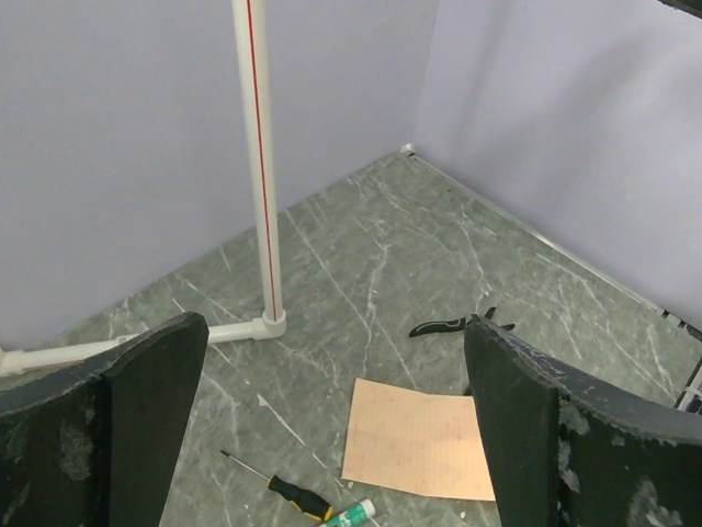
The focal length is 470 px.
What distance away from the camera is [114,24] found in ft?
1.729

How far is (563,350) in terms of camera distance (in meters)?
0.754

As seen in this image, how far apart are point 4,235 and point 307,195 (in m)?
0.520

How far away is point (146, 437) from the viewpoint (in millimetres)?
108

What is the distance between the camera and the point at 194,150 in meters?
0.702

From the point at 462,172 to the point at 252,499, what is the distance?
2.574 ft

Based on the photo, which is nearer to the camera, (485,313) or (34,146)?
(34,146)

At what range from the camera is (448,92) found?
0.986 metres

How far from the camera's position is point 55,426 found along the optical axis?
0.075m

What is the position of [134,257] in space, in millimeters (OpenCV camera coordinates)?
(-336, -9, 733)

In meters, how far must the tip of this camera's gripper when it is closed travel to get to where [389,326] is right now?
0.621

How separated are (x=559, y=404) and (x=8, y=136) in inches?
24.45

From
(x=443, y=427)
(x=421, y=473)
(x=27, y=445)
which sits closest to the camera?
(x=27, y=445)

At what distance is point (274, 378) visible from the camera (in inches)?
26.91

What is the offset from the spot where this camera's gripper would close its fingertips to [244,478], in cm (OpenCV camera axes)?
(-12.8, 25.0, 43.9)

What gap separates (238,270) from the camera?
2.669ft

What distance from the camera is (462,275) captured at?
0.846 m

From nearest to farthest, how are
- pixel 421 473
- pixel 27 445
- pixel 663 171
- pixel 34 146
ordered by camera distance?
pixel 27 445, pixel 34 146, pixel 421 473, pixel 663 171

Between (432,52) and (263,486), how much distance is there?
0.850 meters

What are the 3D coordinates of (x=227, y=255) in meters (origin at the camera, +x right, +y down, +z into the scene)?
(-0.217, -0.014, 0.835)

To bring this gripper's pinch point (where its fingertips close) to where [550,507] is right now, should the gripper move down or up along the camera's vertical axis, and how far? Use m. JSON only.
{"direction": "down", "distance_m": 0.026}

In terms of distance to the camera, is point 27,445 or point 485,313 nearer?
point 27,445

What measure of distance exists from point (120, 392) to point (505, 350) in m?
0.084

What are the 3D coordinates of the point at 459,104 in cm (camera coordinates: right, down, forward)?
(22.5, -32.9, 98.2)

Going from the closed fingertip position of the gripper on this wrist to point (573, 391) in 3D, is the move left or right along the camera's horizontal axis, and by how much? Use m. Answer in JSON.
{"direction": "right", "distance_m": 0.046}

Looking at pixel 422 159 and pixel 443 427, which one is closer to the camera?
pixel 443 427

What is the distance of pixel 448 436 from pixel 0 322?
626mm
